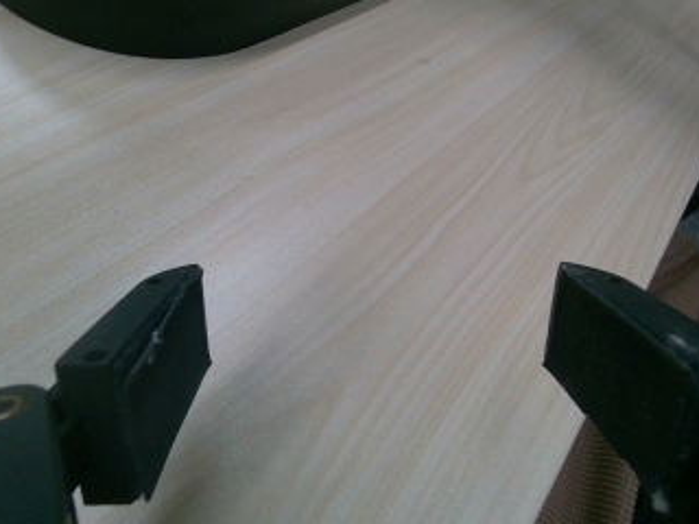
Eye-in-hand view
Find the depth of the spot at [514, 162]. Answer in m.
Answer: 0.23 metres
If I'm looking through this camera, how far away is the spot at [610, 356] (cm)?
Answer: 8 centimetres
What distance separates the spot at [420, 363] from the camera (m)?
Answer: 0.16 metres
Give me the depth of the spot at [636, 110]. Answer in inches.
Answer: 12 inches
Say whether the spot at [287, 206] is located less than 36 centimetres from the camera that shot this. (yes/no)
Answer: Yes
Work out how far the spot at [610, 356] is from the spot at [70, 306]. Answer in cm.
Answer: 14 centimetres
